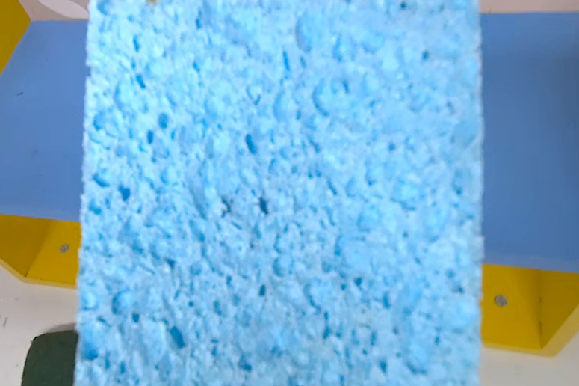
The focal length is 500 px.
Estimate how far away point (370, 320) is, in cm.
8.6
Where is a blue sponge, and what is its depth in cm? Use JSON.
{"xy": [279, 280], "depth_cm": 8.7}
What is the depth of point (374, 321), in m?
0.085
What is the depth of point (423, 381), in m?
0.085
